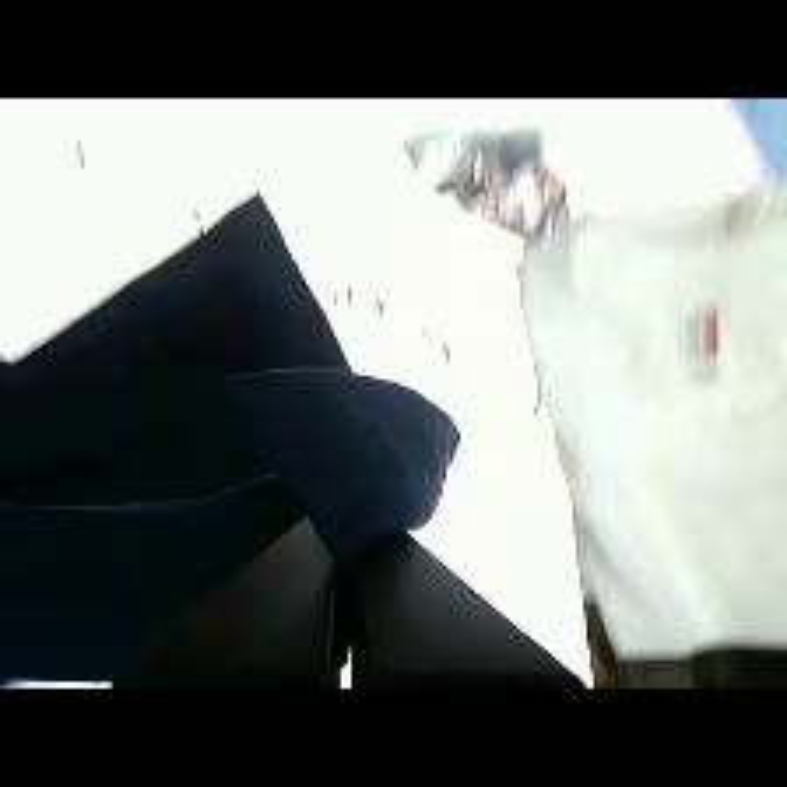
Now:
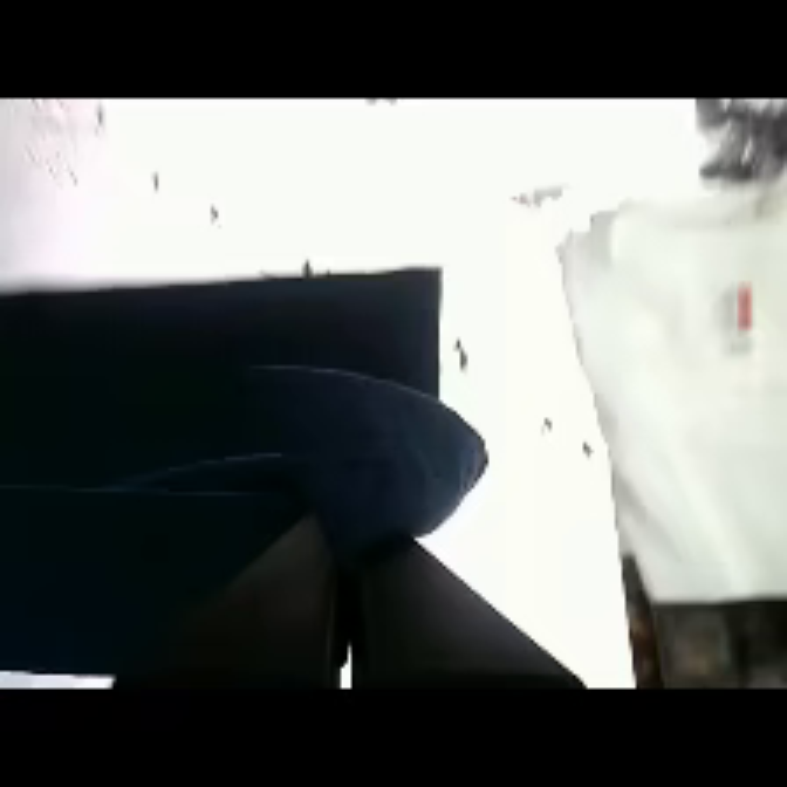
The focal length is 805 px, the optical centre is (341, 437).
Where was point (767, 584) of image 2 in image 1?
[738, 634]
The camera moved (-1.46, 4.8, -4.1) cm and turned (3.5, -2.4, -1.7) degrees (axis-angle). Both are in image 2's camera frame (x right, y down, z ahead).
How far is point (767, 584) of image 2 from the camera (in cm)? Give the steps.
In image 1: (738, 634)
Lens distortion: small
With the camera's turn undone = (738, 634) rotated by (-3.5, 2.4, 1.7) degrees = (781, 705)
Parallax in y = 705 - 584 = 121 px
Pixels from centre = 705 - 437 = 268 px
Depth = (focal length * move down - pixels from centre * move ahead) / parallax = (805 * 4.8 - 268 * (-4.1)) / 121 = (3864 - (-1098.8)) / 121 = 4962.8 / 121 = 41.0 cm
